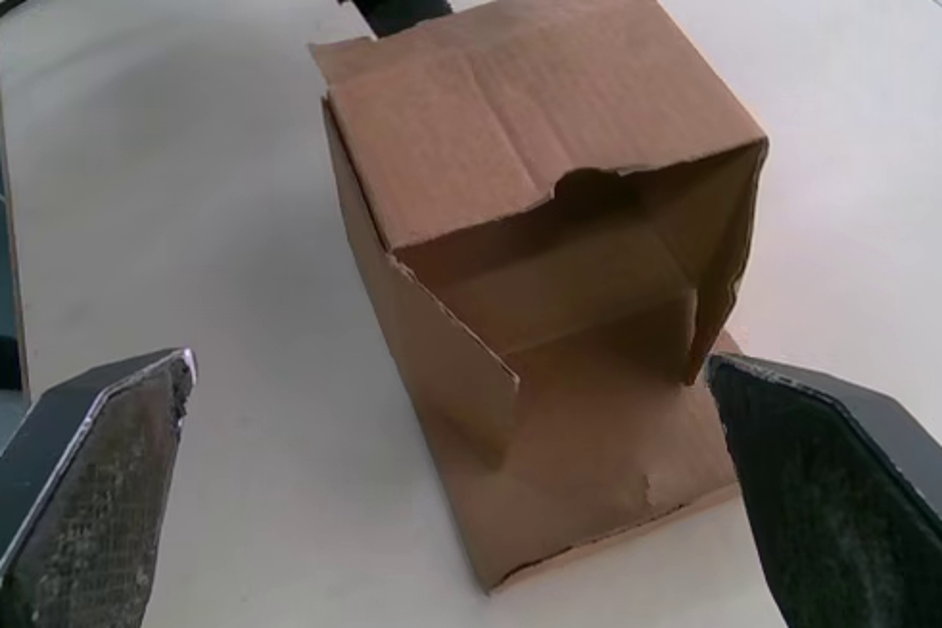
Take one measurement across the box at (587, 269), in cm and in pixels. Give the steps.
Real size ≈ 16.5 cm
Edge pixels: (489, 4), (677, 512)
Size in the image = √((677 − 489)² + (512 − 4)²) = 542 px
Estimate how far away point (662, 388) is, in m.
0.225
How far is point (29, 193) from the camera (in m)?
0.307
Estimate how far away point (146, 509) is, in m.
0.085
